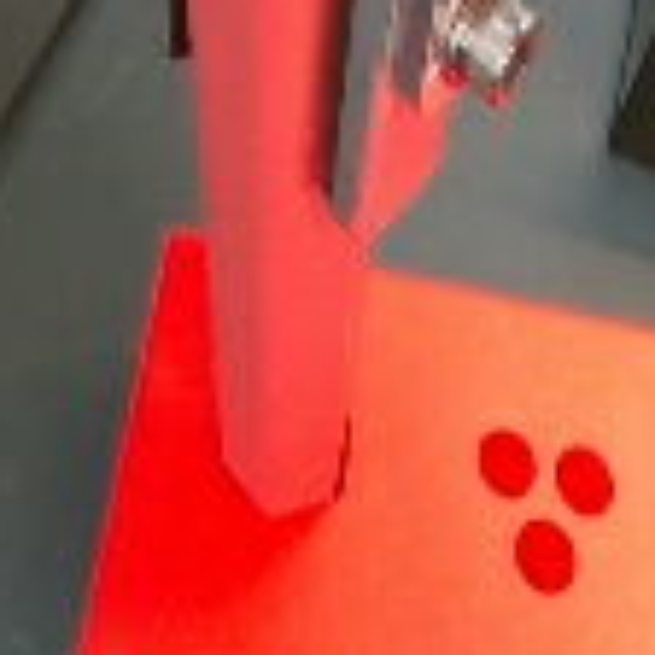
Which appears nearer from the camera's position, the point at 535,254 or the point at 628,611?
the point at 628,611

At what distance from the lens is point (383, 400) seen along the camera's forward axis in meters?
0.251

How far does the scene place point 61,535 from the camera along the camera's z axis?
277 mm

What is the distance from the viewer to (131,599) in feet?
0.727

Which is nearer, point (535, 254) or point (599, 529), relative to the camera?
point (599, 529)

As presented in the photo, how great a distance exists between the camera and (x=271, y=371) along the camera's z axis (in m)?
0.181

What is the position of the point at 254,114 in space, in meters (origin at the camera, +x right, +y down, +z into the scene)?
(-0.011, -0.024, 0.133)

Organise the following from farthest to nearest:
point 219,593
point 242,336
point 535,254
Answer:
point 535,254
point 219,593
point 242,336

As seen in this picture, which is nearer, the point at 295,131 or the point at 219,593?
the point at 295,131

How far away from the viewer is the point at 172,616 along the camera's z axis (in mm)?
221

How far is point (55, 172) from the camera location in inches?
13.03

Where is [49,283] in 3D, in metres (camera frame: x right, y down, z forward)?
(-0.097, -0.012, 0.312)

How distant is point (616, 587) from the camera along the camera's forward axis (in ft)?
0.778

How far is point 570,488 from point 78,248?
17.4 centimetres

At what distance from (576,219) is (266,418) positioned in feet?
0.626

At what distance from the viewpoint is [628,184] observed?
14.04 inches

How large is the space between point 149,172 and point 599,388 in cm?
16.9

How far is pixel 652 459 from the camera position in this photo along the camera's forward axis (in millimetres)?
252

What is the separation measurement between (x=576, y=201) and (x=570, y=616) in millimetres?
151

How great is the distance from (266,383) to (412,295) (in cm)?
9.0

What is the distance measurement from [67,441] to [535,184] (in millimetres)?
185

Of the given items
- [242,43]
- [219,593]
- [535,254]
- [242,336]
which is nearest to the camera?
[242,43]

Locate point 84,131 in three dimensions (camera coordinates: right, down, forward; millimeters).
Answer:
(-93, -56, 340)
